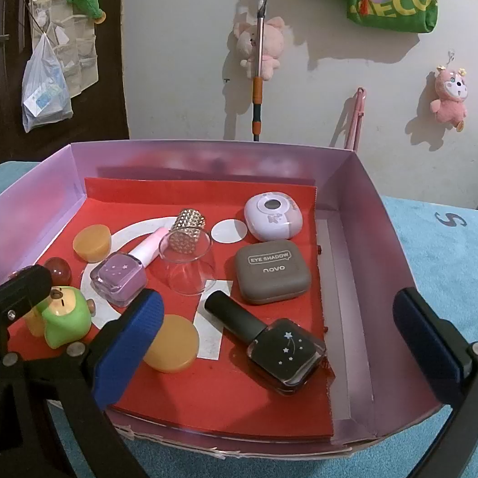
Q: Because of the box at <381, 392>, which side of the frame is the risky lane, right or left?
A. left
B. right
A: B.
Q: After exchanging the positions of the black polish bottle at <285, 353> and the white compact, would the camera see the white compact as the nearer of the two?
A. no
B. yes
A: B.
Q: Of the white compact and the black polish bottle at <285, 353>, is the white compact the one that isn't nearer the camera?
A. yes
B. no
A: A.
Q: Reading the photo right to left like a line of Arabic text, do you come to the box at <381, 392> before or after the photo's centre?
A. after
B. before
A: B.
